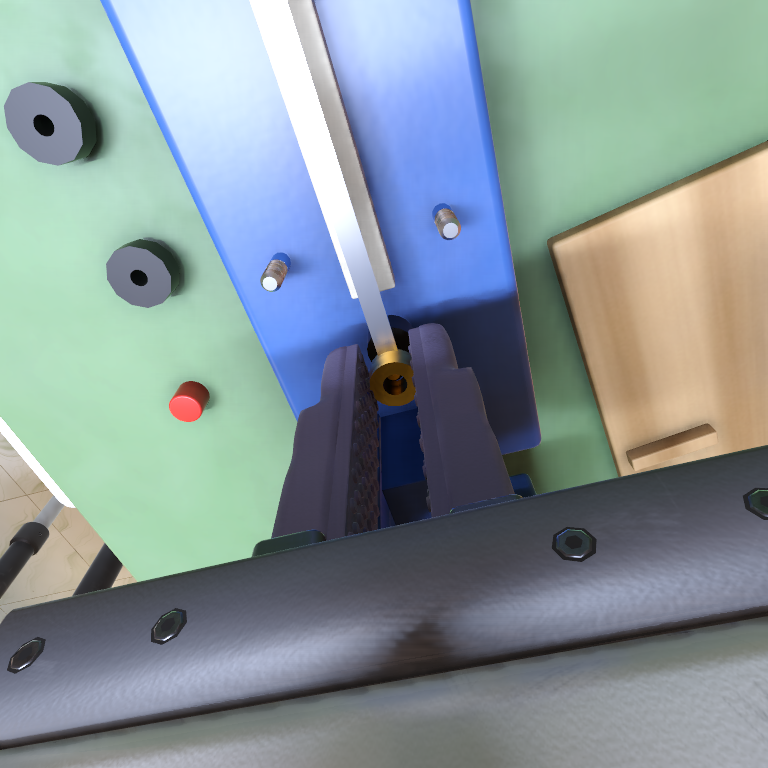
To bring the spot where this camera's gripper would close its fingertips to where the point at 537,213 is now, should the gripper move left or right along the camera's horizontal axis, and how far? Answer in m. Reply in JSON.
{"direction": "right", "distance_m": 0.059}

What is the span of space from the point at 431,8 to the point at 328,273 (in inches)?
2.93

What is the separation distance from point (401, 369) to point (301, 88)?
0.073 m

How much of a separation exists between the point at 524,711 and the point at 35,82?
217 millimetres

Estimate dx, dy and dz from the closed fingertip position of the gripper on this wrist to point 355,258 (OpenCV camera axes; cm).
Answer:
(-1.0, -2.7, -1.8)

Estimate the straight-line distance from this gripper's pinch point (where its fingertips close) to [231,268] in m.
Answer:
0.060

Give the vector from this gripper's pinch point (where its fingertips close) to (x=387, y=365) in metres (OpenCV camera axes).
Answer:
(-0.001, 0.001, -0.009)

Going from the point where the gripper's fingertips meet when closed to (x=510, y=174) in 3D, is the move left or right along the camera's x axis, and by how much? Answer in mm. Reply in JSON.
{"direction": "right", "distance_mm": 46}

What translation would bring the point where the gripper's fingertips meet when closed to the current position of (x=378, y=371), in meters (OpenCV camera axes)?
(-0.004, 0.002, -0.008)

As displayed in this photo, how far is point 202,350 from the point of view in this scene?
23.1 centimetres

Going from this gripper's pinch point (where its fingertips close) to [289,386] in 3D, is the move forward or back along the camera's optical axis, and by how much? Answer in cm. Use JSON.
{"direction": "forward", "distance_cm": 3.1}

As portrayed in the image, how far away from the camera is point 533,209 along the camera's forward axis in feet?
0.659

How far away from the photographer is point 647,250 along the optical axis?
0.656 ft

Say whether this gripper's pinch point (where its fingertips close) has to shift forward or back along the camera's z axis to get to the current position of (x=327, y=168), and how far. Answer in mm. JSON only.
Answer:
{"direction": "back", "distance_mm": 30}

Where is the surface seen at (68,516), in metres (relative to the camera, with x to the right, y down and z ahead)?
(-0.927, 0.389, 1.487)

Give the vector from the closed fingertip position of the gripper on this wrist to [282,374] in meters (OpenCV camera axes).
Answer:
(-0.039, 0.003, 0.028)

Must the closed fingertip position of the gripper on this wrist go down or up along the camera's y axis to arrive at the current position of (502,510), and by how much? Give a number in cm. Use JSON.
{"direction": "down", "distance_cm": 2.2}

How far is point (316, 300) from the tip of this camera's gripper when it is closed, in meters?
0.035

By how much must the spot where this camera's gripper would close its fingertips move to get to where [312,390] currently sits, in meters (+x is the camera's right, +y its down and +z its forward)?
(-0.028, 0.008, 0.032)

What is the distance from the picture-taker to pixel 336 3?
0.126m
